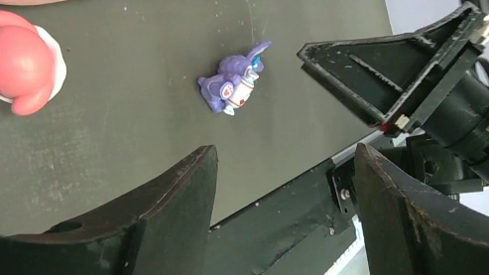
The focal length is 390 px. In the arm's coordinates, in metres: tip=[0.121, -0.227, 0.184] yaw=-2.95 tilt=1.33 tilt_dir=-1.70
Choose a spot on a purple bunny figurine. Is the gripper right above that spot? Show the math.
Purple bunny figurine: at (227, 90)
Spot straight below the gripper: (77, 182)
Error right in the picture ≈ 0.095 m
Error up in the picture ≈ 0.082 m
Picture right, in the arm's axes = (cos(yaw), sin(yaw)) = (cos(-2.95), sin(-2.95)) = (-0.982, -0.190)
Picture up, in the arm's axes = (-sin(yaw), cos(yaw)) = (0.190, -0.982)
Move = error right * picture right + error up * picture up = 0.095 * (-0.982, -0.190) + 0.082 * (0.190, -0.982) = (-0.078, -0.099) m
Goal = tip + move = (0.121, -0.227) + (-0.078, -0.099) = (0.043, -0.326) m
Distance to move = sqrt((-0.078)^2 + (-0.099)^2) = 0.126 m
Lined up (within 0.02 m)? 0.126 >= 0.02, so no
